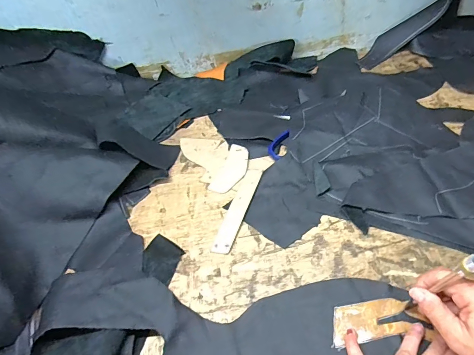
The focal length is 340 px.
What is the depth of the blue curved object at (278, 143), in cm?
51.0
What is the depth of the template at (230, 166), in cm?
49.5
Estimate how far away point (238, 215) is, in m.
0.455
